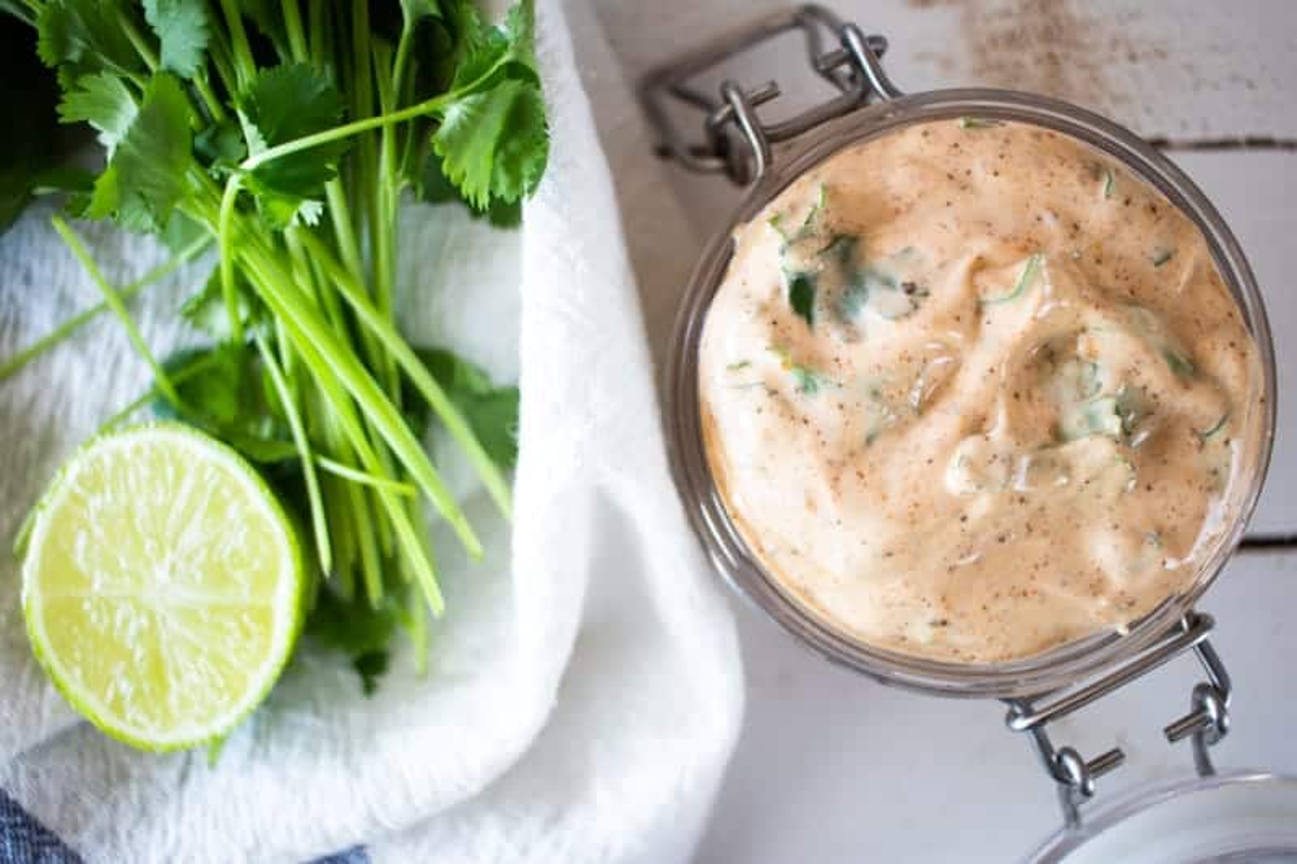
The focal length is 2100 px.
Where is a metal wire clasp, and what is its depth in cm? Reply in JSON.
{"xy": [1075, 699], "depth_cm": 30.8}
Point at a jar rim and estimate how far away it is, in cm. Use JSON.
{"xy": [712, 501], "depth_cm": 31.3}
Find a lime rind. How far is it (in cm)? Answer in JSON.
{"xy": [278, 600], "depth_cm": 31.9}
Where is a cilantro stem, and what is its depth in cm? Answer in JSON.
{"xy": [357, 378], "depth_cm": 31.4}
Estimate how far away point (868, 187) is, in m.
0.30
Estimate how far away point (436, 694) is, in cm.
33.6
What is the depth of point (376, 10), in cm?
31.6
